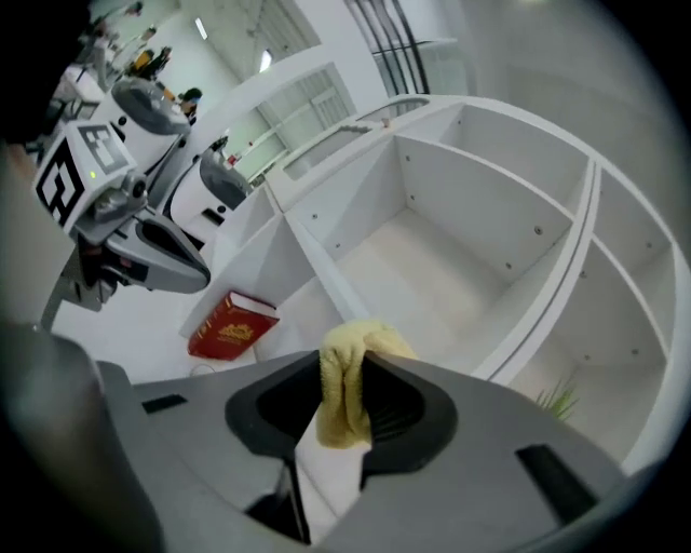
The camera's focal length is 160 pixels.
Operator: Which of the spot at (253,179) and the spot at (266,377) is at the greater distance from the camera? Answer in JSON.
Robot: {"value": "spot at (253,179)"}
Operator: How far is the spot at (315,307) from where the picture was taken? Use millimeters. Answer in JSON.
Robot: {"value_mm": 521}
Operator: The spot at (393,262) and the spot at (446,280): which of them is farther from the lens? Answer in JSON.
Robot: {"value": "spot at (393,262)"}
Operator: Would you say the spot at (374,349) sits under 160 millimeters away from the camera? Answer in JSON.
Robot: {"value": true}
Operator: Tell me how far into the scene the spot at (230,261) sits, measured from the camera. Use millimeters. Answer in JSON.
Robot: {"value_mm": 334}
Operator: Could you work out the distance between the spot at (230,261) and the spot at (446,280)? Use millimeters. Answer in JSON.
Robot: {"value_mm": 523}
